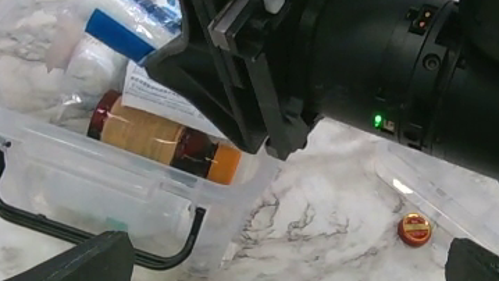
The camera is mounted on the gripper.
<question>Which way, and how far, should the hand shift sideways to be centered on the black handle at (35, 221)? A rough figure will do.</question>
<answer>13 centimetres to the left</answer>
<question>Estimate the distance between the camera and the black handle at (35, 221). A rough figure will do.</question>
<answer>28 centimetres</answer>
